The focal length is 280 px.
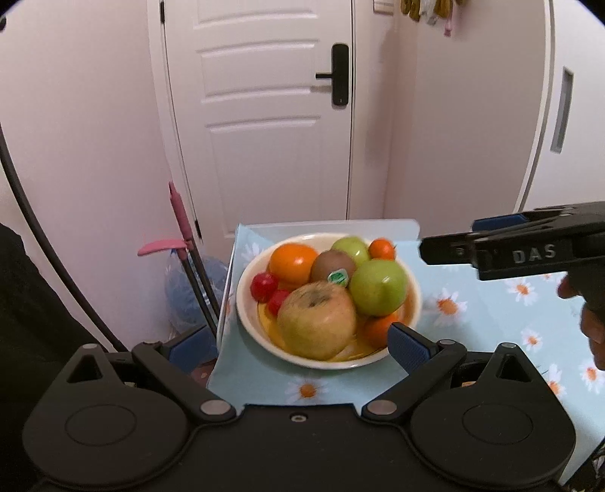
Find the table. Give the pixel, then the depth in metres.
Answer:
[472, 321], 0.294 metres

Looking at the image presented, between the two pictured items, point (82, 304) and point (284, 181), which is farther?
point (284, 181)

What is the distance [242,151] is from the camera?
1149 mm

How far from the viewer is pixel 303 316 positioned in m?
0.233

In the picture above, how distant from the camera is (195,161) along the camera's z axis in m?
1.157

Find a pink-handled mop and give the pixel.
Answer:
[181,227]

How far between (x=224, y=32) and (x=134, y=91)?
16.52 inches

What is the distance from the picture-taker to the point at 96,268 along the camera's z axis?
0.637 meters

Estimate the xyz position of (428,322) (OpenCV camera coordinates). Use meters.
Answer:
(0.152, 0.070, 0.301)

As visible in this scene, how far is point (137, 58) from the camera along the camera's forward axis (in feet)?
2.345

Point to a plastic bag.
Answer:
(189, 287)

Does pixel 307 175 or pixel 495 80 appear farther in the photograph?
pixel 307 175

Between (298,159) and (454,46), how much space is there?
81.6 cm

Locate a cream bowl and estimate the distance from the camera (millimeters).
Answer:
(332,364), 229 millimeters

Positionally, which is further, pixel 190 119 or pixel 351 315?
pixel 190 119

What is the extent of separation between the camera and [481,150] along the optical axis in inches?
21.74

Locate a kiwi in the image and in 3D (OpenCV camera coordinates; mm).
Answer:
(332, 267), at (34, 5, 288)

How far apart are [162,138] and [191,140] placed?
13.6 centimetres

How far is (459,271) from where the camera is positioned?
14.33 inches

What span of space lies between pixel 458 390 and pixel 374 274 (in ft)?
0.594

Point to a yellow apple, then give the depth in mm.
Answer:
(317, 321), 228 mm

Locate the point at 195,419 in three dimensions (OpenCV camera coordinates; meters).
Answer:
(-0.025, 0.038, 0.057)

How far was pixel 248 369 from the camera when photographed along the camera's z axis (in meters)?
0.259
